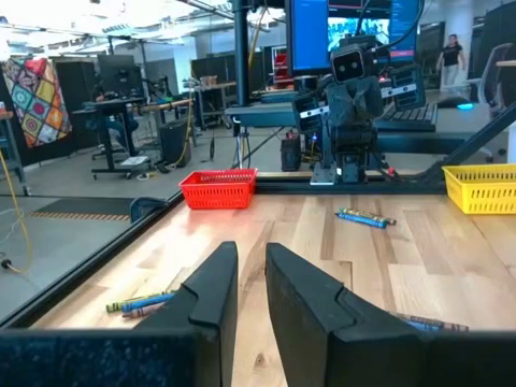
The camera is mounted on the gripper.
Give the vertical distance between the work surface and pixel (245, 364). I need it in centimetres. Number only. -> 0.0
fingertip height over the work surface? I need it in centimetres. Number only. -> 20.5
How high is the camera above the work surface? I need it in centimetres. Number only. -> 26.1
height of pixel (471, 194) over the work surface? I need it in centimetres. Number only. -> 3.5
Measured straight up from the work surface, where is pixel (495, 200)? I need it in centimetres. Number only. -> 2.5
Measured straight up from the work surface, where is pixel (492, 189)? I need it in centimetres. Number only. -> 4.4
